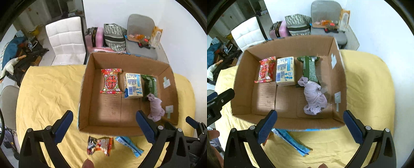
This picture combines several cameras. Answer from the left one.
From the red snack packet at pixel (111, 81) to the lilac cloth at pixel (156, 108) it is 0.207 m.
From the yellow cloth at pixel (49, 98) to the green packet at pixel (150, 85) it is 0.458 m.
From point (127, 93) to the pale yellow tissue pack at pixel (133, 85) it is 0.036 m.
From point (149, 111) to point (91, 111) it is 0.233 m.
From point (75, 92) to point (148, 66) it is 0.321 m.
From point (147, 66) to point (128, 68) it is 0.081 m.
